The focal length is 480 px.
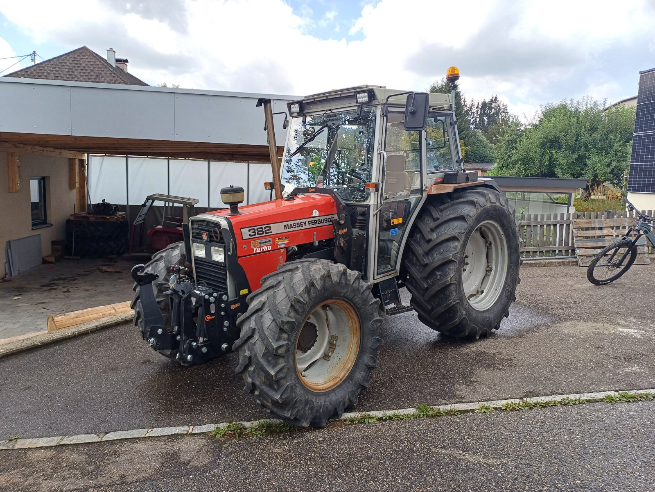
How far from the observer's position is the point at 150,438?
134 inches

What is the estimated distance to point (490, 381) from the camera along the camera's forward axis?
13.8ft

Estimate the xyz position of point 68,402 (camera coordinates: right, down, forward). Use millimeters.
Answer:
(-2169, 1306, 4000)

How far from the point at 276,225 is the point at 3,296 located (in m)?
7.84

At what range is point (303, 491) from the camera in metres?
2.77

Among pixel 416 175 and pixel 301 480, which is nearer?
pixel 301 480

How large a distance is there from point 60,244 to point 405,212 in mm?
11347

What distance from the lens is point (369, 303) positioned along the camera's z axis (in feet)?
12.3

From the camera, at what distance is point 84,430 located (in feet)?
11.6

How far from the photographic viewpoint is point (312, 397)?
3398 mm

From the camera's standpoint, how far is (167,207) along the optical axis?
14.7 m

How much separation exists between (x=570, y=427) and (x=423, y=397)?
3.53ft

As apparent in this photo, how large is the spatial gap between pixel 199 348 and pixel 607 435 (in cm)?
298

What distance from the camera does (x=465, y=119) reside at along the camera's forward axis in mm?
47188

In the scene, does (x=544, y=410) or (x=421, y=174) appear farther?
(x=421, y=174)

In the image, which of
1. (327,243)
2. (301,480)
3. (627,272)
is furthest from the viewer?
(627,272)

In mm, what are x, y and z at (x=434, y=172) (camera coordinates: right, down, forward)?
(1160, -797, 5184)

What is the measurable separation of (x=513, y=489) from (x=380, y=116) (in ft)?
10.1

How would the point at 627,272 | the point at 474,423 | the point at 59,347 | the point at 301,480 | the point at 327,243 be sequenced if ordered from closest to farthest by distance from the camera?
the point at 301,480
the point at 474,423
the point at 327,243
the point at 59,347
the point at 627,272

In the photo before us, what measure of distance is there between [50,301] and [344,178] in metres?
7.03

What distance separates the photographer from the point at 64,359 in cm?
494

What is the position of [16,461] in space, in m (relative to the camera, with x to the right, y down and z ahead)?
(-2.06, 1.43, 3.17)
